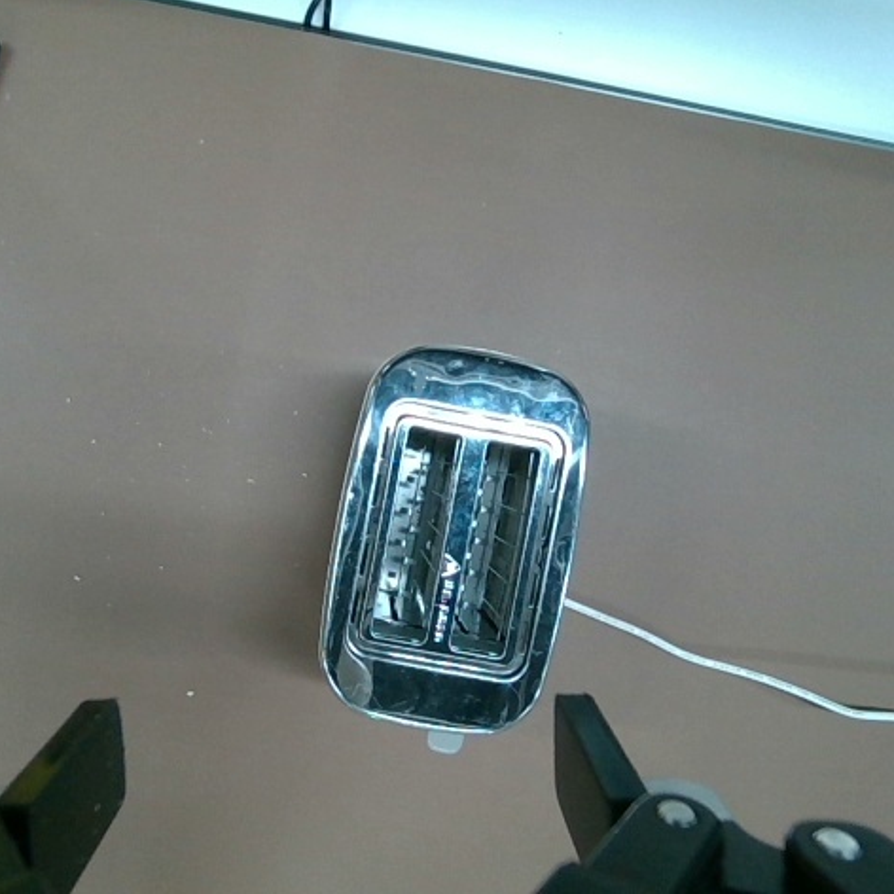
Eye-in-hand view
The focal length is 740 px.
Relative to the camera, the toaster near x=459, y=552 sits at a depth of 475mm.
Width-wise, the toaster near x=459, y=552 comes in at 155mm.
Physically, the toaster near x=459, y=552 is about 247mm in length.
